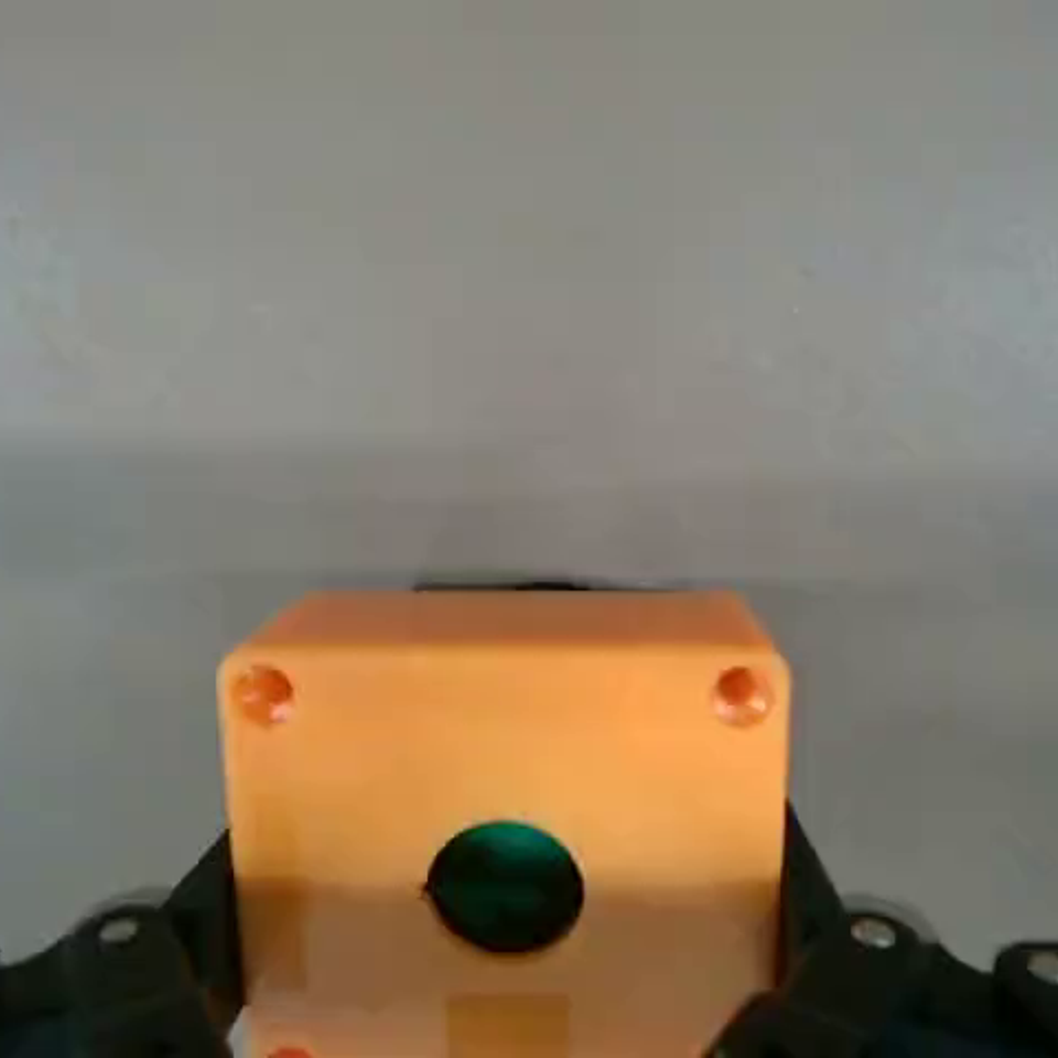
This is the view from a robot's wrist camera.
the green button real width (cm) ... 2.3
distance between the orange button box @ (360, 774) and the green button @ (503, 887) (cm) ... 2.6
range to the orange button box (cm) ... 11.8
